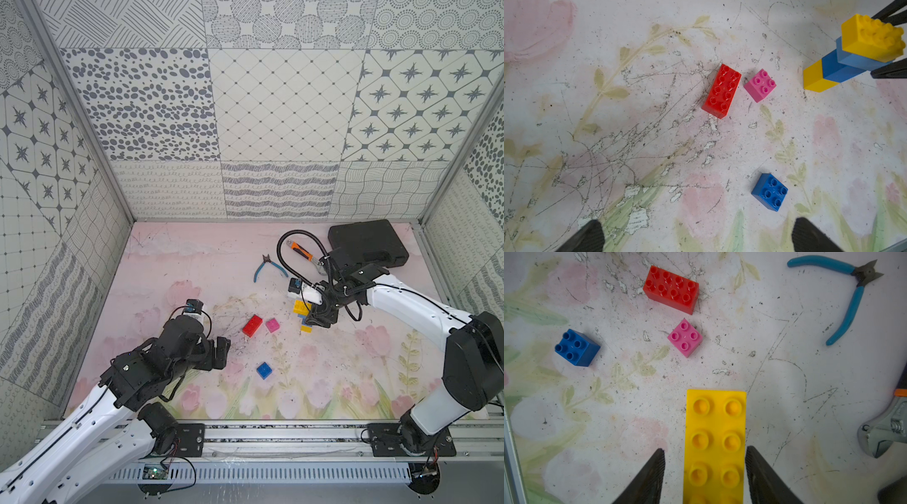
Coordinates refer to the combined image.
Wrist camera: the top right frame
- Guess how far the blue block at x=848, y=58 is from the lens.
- Close to 0.245 m.
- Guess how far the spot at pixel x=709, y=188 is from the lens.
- Close to 0.255 m.
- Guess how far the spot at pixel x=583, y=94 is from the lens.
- Close to 0.233 m.
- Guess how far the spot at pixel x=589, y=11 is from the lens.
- Close to 0.254 m.
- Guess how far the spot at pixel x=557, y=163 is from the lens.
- Close to 0.213 m.
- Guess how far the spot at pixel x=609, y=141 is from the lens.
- Close to 0.232 m.
